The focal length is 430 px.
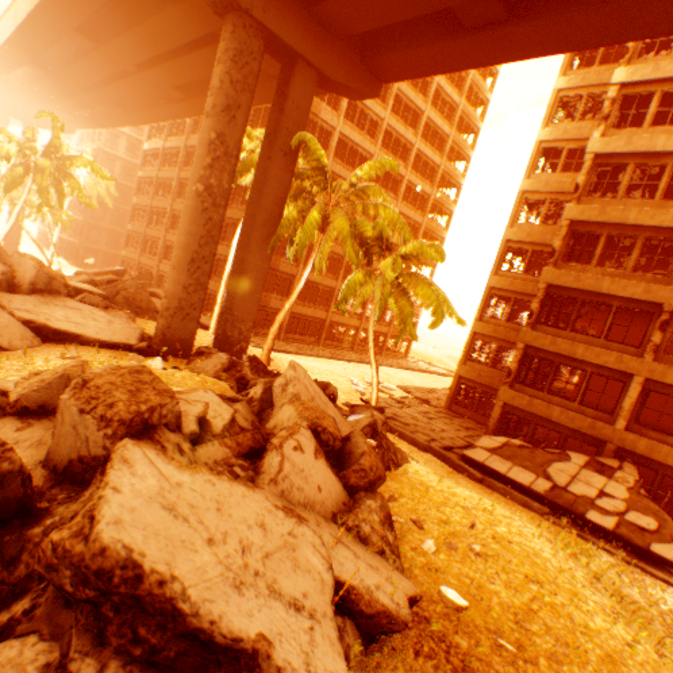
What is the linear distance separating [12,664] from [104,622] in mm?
671

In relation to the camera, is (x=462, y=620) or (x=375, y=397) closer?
(x=462, y=620)

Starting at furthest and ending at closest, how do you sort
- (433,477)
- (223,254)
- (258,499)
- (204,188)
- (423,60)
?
(223,254)
(423,60)
(204,188)
(433,477)
(258,499)

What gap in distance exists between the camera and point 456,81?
48.1m

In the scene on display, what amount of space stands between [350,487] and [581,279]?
16618mm

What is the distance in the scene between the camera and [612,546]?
46.5 ft

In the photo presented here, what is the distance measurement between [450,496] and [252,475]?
7.10 metres

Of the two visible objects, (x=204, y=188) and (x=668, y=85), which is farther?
(x=668, y=85)

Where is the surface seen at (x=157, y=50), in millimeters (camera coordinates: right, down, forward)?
(-10294, -16220, 25300)

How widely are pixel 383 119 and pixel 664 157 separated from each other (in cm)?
2492

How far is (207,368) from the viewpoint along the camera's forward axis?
54.2 ft

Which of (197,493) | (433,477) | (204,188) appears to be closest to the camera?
(197,493)

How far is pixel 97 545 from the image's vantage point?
11.0 feet

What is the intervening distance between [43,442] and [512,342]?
25.6 meters

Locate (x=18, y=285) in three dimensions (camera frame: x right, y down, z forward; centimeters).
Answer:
(-1256, -195, 1659)

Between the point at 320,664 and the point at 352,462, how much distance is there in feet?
19.3

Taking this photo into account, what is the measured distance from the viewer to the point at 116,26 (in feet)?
82.7

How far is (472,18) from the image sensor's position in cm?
1647

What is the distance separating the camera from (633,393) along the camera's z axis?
60.0 ft

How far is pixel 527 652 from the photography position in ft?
22.5

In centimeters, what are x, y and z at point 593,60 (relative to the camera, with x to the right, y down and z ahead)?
(1608, -1722, 2915)

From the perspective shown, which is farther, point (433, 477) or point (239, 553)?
point (433, 477)

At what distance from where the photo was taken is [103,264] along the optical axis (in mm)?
59283
